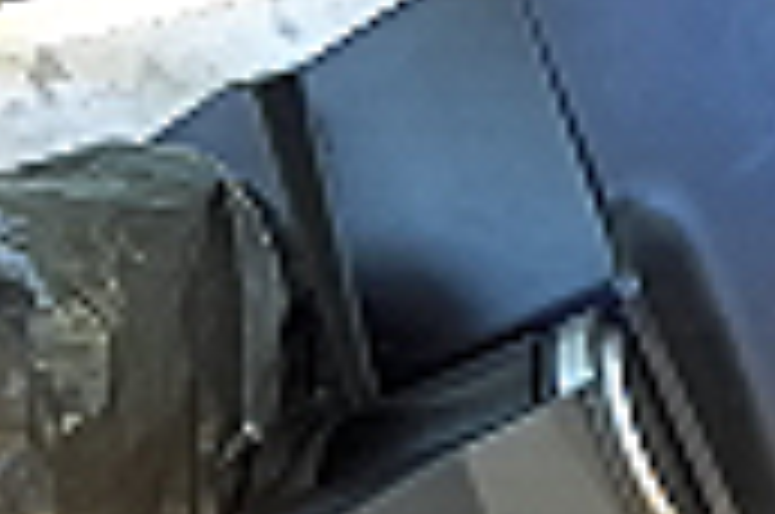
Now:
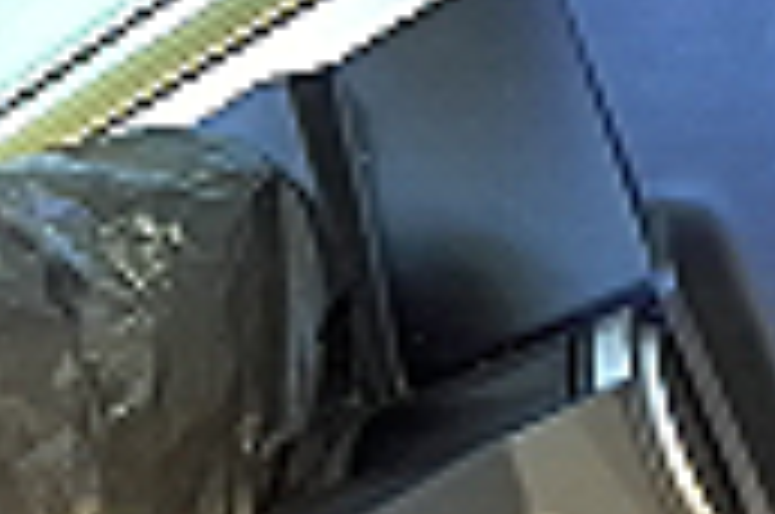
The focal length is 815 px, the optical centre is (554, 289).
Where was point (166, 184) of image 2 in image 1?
[119, 198]
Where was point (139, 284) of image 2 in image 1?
[91, 295]
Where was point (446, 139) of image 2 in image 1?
[412, 141]
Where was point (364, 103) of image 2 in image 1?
[330, 104]
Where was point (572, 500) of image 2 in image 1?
[531, 508]
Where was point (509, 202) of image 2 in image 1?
[475, 204]
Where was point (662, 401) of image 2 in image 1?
[625, 403]
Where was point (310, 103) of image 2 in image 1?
[275, 104]
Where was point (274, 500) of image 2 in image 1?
[238, 510]
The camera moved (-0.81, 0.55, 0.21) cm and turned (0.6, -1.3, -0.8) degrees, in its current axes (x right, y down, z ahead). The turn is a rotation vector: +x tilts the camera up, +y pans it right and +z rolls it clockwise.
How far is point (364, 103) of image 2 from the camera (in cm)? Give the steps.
In image 1: (330, 104)
Lens distortion: small
With the camera's turn undone = (330, 104) rotated by (-0.6, 1.3, 0.8) degrees = (353, 111)
Shift in x = 353 - 364 = -11 px
Pixels from centre = 353 - 554 = -201 px
Depth = (focal length * move right - pixels from centre * move ahead) / shift = (815 * (-0.81) - (-201) * 0.21) / (-11) = (-660.15 - (-42.21)) / (-11) = -617.94 / (-11) = 56.2 cm
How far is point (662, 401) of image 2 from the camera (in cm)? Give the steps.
In image 1: (625, 403)
Lens distortion: small
With the camera's turn undone = (625, 403) rotated by (-0.6, 1.3, 0.8) degrees = (642, 413)
Shift in x = 642 - 662 = -20 px
Pixels from centre = 642 - 554 = 88 px
Depth = (focal length * move right - pixels from centre * move ahead) / shift = (815 * (-0.81) - 88 * 0.21) / (-20) = (-660.15 - 18.48) / (-20) = -678.63 / (-20) = 33.9 cm
